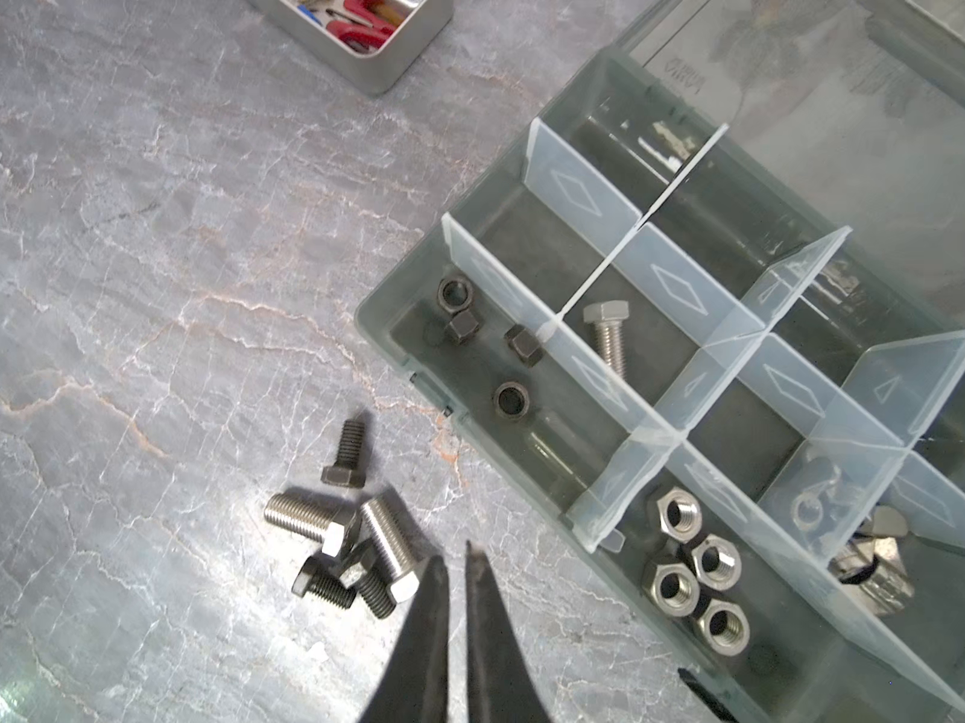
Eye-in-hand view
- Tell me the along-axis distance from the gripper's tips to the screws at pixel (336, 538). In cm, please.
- I'd say 8.5 centimeters.
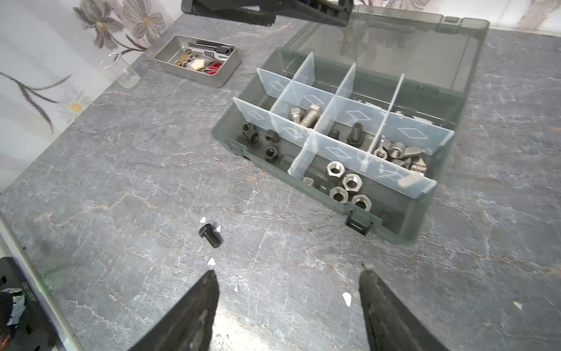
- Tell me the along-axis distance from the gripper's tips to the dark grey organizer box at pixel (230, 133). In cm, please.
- I'd say 26.2 centimeters.
